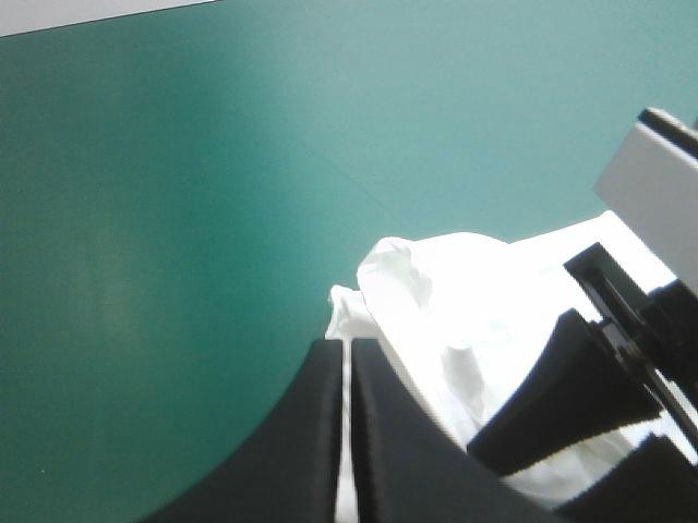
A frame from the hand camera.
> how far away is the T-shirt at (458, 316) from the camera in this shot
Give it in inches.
I'd estimate 13.9 inches.
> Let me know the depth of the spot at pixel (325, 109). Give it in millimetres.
478 millimetres from the camera.
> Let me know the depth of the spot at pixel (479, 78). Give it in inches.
The camera is 19.2 inches from the spot at pixel (479, 78).
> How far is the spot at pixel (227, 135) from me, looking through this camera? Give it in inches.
About 18.5 inches.
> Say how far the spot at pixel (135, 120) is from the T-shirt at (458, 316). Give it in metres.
About 0.331 metres.
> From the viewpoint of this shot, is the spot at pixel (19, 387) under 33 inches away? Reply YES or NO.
YES
